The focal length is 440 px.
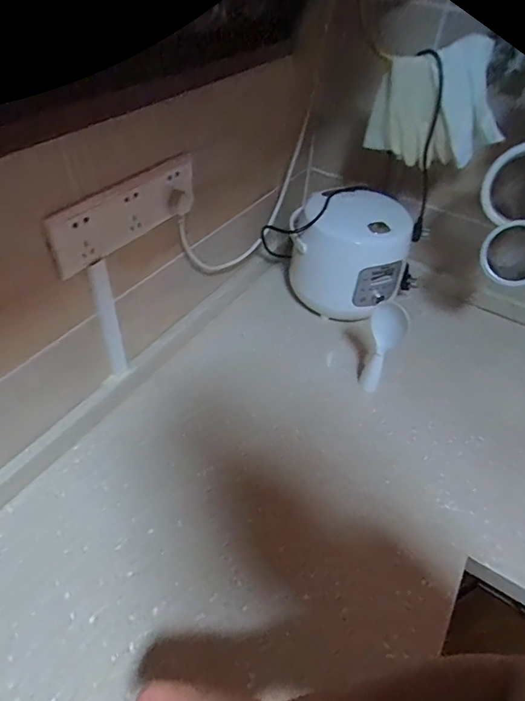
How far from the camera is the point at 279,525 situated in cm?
62.4

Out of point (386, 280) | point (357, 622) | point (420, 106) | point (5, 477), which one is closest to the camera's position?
point (357, 622)

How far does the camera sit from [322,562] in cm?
59.8

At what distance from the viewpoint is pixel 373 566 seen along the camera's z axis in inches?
23.48

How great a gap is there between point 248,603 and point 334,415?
1.090 feet

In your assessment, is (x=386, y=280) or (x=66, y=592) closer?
(x=66, y=592)

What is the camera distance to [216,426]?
0.73 m

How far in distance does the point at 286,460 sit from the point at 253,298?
1.304 ft

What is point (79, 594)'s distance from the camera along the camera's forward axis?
1.805 ft

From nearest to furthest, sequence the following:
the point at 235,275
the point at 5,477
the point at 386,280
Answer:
the point at 5,477
the point at 386,280
the point at 235,275

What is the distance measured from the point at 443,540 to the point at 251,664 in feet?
1.01

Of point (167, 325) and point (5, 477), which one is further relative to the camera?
point (167, 325)

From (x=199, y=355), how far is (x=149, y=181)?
335 millimetres

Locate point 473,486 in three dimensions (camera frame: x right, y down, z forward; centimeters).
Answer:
(32.8, 21.1, 68.1)

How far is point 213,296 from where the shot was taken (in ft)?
2.90

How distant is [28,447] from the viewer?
2.075 ft

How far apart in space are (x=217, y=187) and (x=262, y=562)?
68.9 centimetres

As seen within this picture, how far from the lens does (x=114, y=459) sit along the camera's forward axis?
2.225ft

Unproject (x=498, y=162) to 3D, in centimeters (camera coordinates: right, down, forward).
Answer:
(34.8, -27.7, 64.6)

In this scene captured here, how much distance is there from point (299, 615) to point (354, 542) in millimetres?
124

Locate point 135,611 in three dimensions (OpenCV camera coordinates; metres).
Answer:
(-0.157, 0.322, 0.542)

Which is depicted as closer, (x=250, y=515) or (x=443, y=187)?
(x=250, y=515)

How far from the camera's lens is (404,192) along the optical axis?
82.7 cm
